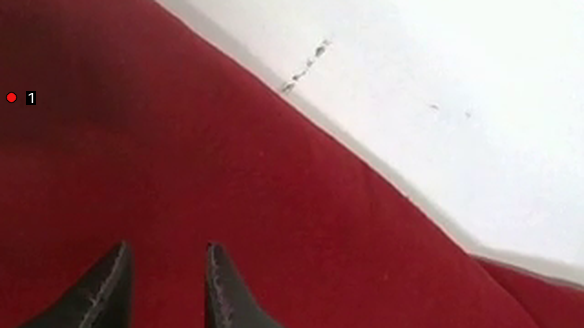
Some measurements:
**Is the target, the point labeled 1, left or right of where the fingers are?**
left

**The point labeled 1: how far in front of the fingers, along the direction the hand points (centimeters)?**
3.6

